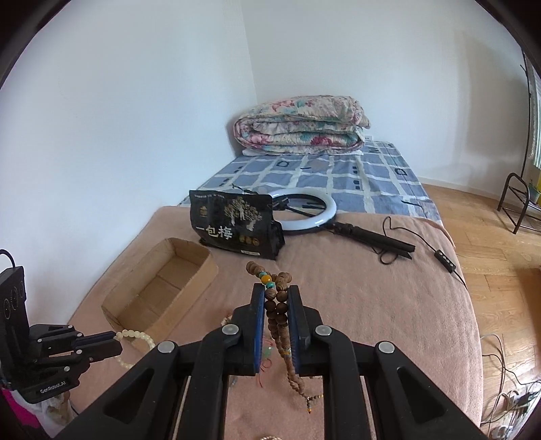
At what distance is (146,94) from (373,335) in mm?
976

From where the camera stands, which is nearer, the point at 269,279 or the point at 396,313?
the point at 269,279

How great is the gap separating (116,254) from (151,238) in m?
0.147

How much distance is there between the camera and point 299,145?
106.7 centimetres

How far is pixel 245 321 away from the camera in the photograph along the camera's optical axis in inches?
3.40

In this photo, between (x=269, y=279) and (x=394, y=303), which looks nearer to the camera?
(x=269, y=279)

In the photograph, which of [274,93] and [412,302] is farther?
[274,93]

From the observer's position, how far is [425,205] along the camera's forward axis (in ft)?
1.880

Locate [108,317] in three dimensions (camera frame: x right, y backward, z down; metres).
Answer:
(-0.340, -0.309, 0.171)

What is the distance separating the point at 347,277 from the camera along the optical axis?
1.318 feet

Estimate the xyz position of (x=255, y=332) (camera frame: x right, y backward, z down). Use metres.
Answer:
(-0.007, -0.078, 0.039)

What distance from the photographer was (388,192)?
67.0cm

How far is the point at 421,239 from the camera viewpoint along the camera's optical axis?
0.437 m

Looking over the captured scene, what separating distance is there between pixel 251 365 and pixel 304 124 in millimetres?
1134

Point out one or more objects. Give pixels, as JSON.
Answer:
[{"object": "ring light", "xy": [304, 212]}, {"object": "bracelet", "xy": [135, 338]}, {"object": "long brown wooden bead string", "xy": [276, 305]}]

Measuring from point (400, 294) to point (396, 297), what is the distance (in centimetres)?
1.2

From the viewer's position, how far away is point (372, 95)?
43.13 inches

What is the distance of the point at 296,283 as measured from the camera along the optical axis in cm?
40.9
